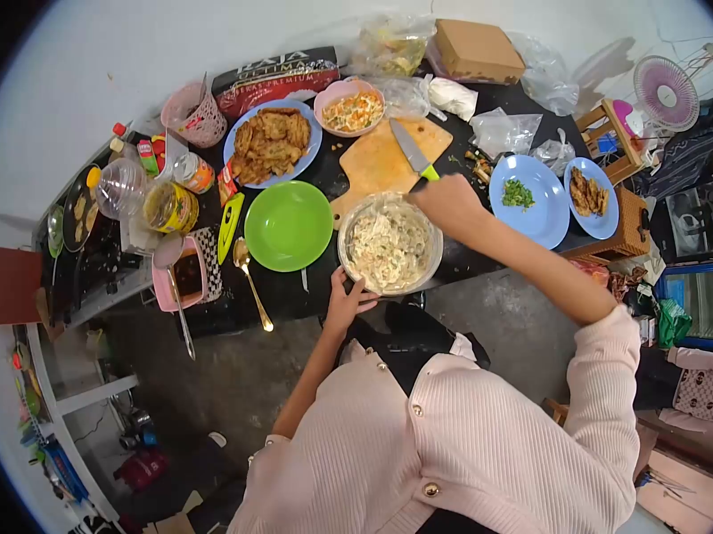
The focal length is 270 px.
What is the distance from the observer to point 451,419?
0.189m

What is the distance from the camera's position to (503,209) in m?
0.524

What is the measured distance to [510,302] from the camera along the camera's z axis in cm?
128.2

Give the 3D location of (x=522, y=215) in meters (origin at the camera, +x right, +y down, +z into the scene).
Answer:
(0.367, -0.118, 0.522)

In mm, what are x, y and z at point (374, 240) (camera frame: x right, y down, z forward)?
(34, -49, 514)

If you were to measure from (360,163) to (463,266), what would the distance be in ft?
0.974

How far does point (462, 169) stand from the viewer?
0.541 m

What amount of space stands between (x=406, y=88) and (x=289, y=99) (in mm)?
277

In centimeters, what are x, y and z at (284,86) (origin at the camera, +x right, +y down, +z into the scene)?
(-17.1, -41.0, 51.1)

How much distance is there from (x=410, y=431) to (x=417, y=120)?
1.888 ft

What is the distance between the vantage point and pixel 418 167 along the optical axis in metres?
0.527

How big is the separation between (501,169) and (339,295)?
43.8 cm

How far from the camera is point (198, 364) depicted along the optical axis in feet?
4.289

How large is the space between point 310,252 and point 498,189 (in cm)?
41.2

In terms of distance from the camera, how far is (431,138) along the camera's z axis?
0.530 m

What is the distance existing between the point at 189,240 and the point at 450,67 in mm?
696

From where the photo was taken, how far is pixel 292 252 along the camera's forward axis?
19.82 inches

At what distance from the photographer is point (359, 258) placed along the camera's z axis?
52.2cm
